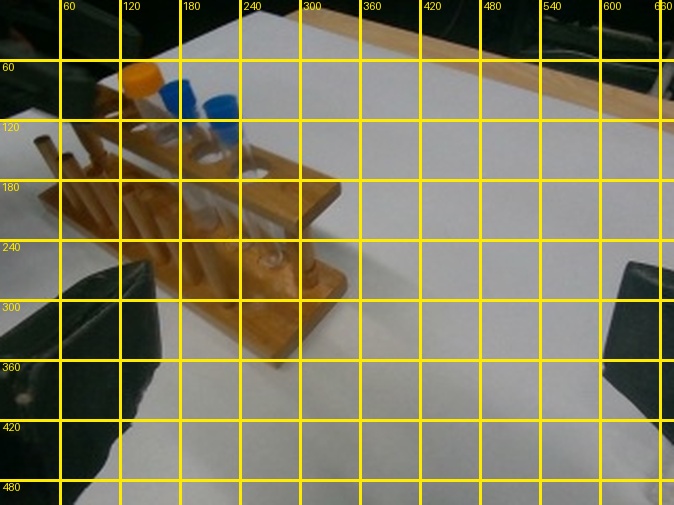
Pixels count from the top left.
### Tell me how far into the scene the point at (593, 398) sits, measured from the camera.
The camera sees the point at (593, 398) at a depth of 230 millimetres.

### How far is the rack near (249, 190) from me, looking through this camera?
The depth of the rack near (249, 190) is 222 millimetres.

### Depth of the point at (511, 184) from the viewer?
The point at (511, 184) lies at roughly 347 millimetres from the camera.

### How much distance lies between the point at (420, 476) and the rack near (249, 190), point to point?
The 3D distance between the point at (420, 476) and the rack near (249, 190) comes to 156 millimetres.

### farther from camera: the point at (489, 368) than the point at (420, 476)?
yes

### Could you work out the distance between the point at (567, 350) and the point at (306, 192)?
As the crow flies, the point at (567, 350) to the point at (306, 192) is 165 millimetres.

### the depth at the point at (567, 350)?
In this image, the depth of the point at (567, 350) is roughly 249 millimetres.

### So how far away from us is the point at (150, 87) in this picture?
The range from the camera to the point at (150, 87) is 229 millimetres.

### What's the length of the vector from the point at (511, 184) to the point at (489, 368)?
A string stretched from the point at (511, 184) to the point at (489, 368) would measure 162 millimetres.

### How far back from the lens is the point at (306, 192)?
The point at (306, 192) is at a depth of 218 millimetres.

